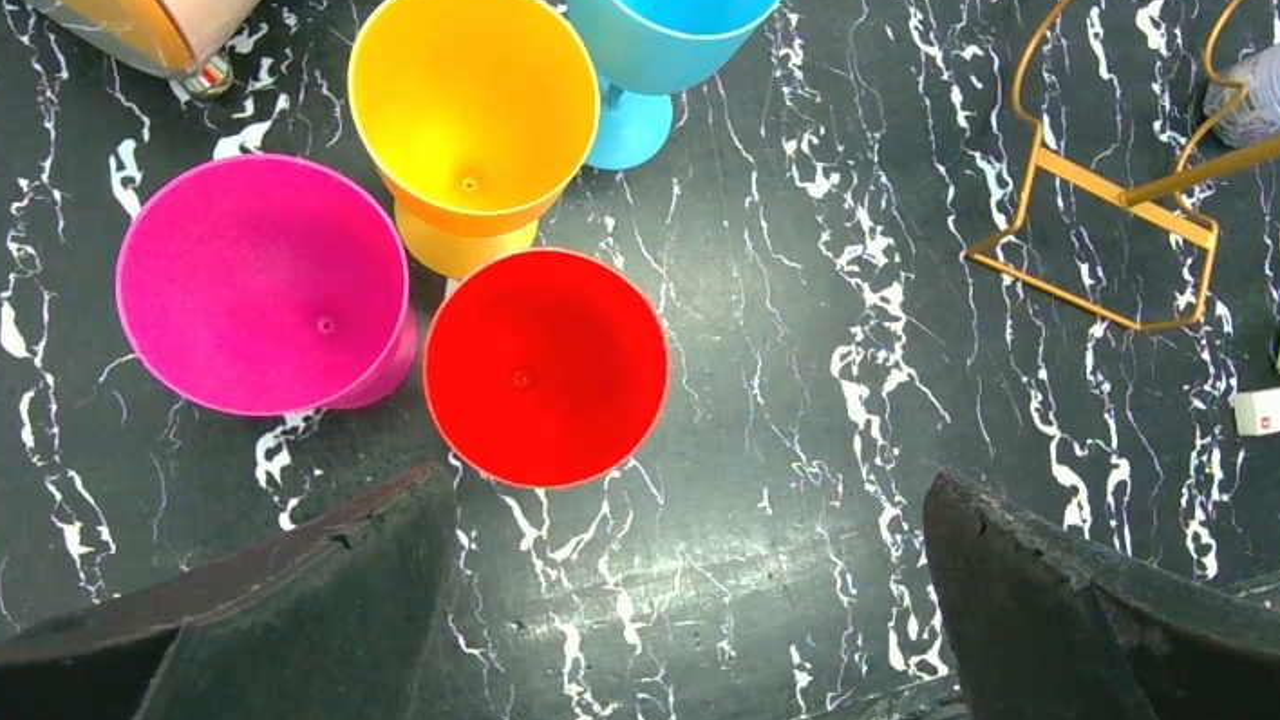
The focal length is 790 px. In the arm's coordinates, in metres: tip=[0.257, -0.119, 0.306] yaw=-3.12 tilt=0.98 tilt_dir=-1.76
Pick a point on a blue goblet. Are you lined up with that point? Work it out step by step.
Blue goblet: at (668, 4)
Where the gripper would land if it went straight down: (580, 463)
Offset right in the picture ≈ 0.046 m
Offset up in the picture ≈ 0.208 m
Picture right, in the arm's axes = (cos(yaw), sin(yaw)) = (cos(-3.12), sin(-3.12)) = (-1.000, -0.022)
Picture up, in the arm's axes = (-sin(yaw), cos(yaw)) = (0.022, -1.000)
Move = offset right × picture right + offset up × picture up = 0.046 × (-1.000, -0.022) + 0.208 × (0.022, -1.000) = (-0.041, -0.209) m
Target = tip + move = (0.257, -0.119) + (-0.041, -0.209) = (0.216, -0.328) m
Length of the move = √((-0.041)² + (-0.209)²) = 0.213 m
Lined up (within 0.02 m)? 0.213 ≥ 0.02, so no
